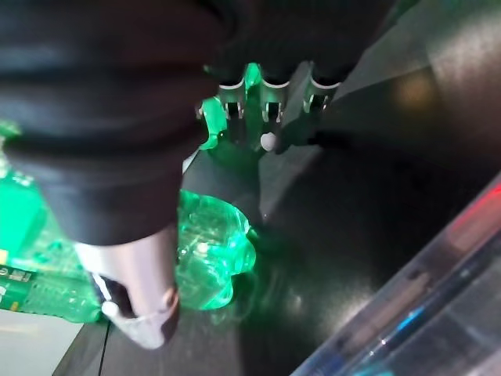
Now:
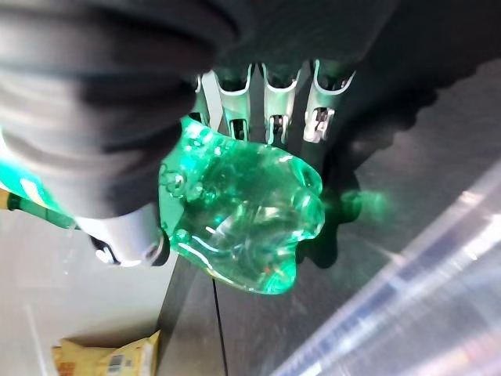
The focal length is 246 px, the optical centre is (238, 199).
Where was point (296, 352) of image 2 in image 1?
out of view
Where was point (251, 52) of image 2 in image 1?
on the gripper
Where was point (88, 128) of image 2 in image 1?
on the gripper
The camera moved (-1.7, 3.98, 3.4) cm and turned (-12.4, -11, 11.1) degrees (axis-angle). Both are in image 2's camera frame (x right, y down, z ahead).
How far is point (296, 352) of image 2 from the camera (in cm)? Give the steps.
Same point in image 1: out of view, so can't triangulate
Estimated depth ~ 18.0 cm
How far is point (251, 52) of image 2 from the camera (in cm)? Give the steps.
Same point in image 1: it moves with the camera, so can't triangulate
Estimated depth ~ 6.8 cm
